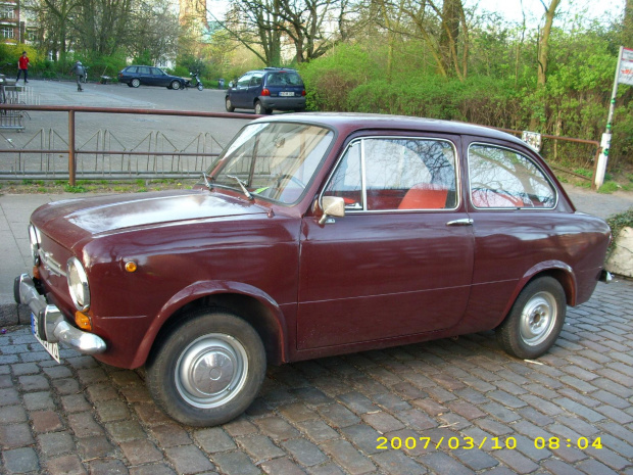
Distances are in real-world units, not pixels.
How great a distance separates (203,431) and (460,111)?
15.5m

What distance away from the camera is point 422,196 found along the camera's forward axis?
14.6ft

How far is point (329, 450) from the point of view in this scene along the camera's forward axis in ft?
11.4

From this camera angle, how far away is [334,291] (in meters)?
3.94

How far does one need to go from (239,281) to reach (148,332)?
57 cm

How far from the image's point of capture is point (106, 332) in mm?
3354

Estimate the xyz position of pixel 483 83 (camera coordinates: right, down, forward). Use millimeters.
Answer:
(4574, -4225, 17422)

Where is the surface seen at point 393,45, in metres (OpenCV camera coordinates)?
(2.49, -6.20, 20.53)

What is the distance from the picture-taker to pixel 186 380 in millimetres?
3572

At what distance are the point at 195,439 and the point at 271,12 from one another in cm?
3350

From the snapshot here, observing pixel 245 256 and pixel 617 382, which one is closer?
pixel 245 256

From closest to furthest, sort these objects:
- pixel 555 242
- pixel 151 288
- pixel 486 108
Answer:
pixel 151 288, pixel 555 242, pixel 486 108

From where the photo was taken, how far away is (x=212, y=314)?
11.7 ft

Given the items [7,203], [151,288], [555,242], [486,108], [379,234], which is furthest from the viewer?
[486,108]

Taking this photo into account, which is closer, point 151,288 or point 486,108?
point 151,288

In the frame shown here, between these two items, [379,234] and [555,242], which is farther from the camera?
[555,242]

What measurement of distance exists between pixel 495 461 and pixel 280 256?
166 cm

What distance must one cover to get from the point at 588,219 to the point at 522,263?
37.8 inches

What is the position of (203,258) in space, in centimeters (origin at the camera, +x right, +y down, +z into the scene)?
(-62, 12, 349)

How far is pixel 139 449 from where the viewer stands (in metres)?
3.35

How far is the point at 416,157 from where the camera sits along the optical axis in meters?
4.47

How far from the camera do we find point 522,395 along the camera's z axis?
173 inches

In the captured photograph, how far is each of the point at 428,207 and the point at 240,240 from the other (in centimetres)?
148
